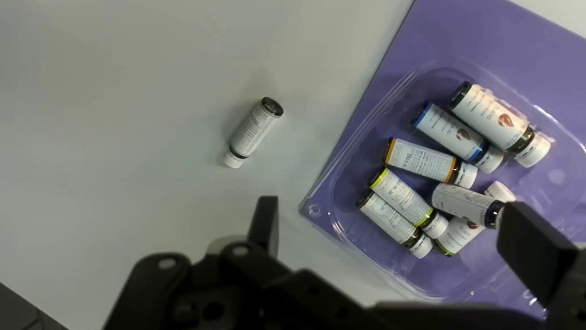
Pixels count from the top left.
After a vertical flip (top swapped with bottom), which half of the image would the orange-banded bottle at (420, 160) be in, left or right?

right

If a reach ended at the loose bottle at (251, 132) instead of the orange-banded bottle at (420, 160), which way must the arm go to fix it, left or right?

right

